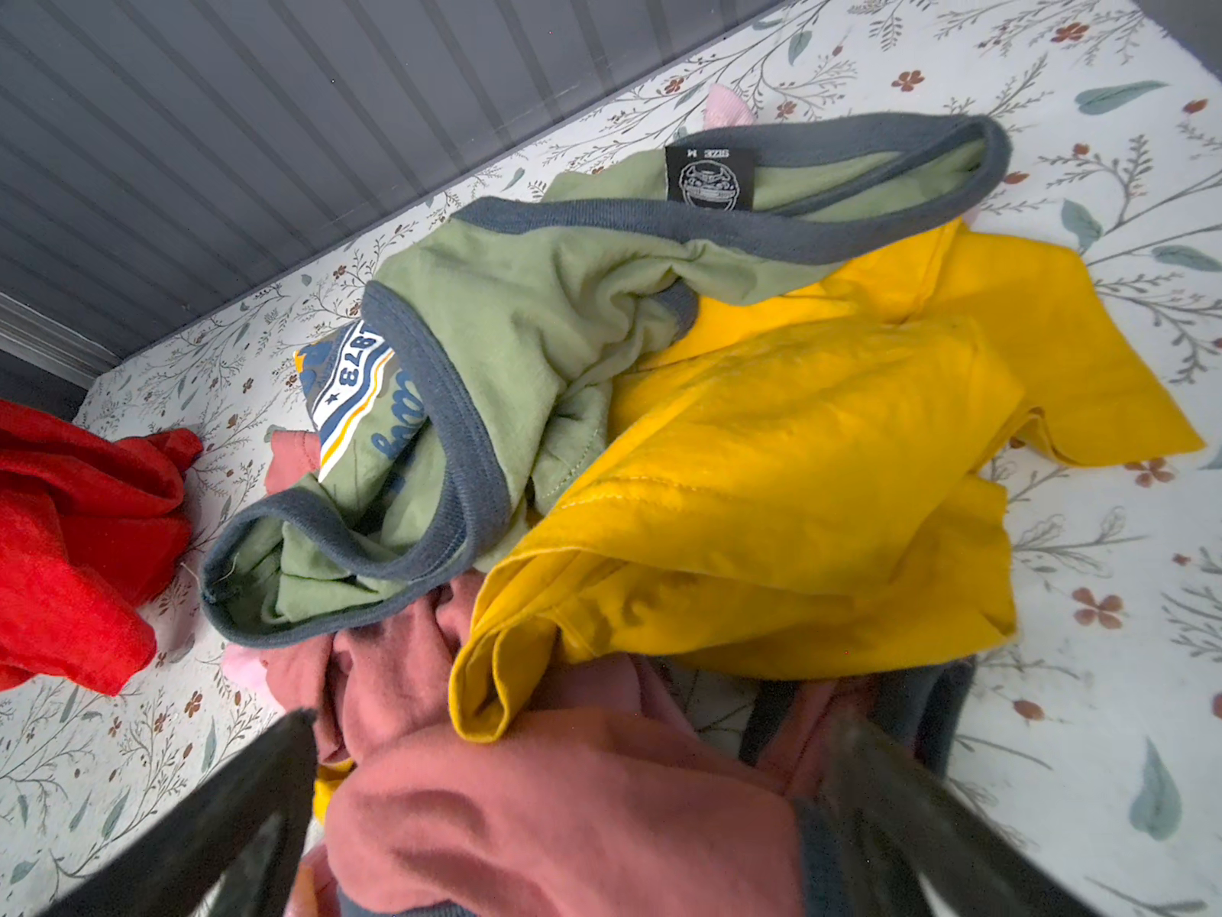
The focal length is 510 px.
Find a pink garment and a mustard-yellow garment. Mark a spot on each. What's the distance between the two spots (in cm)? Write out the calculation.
Pink garment: at (723, 100), depth ≈ 36.6 cm
Mustard-yellow garment: at (754, 578), depth ≈ 14.8 cm
Difference in the image plane ≈ 27.3 cm
Depth difference = 36.6 - 14.8 = 21.8 cm
Total distance = √(difference in the image plane² + depth difference²) = √(27.3² + 21.8²) = 34.9 cm
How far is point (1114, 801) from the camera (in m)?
0.162
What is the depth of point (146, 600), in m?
0.432
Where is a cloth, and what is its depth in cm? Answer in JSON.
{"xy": [26, 529], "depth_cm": 31.7}
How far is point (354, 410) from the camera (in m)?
0.216
